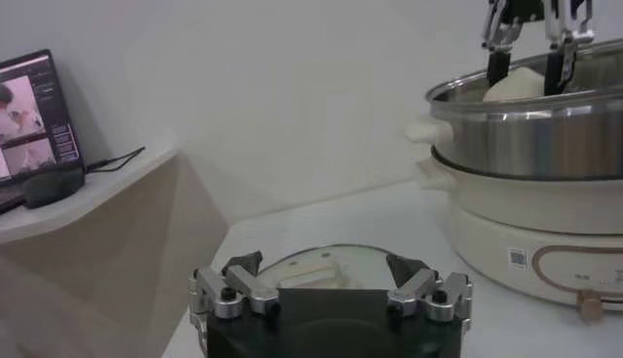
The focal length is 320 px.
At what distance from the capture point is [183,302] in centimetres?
84.4

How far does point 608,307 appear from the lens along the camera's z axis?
293 millimetres

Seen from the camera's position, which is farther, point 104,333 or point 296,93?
point 104,333

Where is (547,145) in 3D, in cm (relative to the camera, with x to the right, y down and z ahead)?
(19.3, -2.9, 26.0)

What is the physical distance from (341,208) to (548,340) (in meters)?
0.41

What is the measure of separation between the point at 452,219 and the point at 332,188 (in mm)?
335

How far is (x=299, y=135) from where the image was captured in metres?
0.68

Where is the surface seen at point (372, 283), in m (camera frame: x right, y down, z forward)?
(0.080, 0.138, 0.429)

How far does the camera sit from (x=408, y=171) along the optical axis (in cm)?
69.8

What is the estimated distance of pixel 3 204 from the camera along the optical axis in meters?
0.51

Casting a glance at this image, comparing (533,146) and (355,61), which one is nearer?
(533,146)

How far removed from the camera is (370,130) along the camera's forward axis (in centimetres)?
67.3

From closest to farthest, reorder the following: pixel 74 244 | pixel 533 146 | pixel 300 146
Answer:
pixel 533 146
pixel 300 146
pixel 74 244

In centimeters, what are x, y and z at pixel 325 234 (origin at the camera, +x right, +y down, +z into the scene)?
(2.3, 9.9, 58.1)

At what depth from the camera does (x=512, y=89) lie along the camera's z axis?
0.33m

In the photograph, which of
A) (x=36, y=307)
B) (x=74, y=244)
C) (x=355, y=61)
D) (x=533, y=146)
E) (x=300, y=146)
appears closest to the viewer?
(x=533, y=146)

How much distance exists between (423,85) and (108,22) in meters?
0.64

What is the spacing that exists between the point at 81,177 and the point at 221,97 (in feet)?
0.96

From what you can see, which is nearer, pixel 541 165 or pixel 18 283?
pixel 541 165

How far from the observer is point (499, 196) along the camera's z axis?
0.31 m

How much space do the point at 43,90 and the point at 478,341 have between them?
0.86 m

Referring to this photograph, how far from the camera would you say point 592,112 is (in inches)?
9.28

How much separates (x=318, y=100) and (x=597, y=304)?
0.52 meters
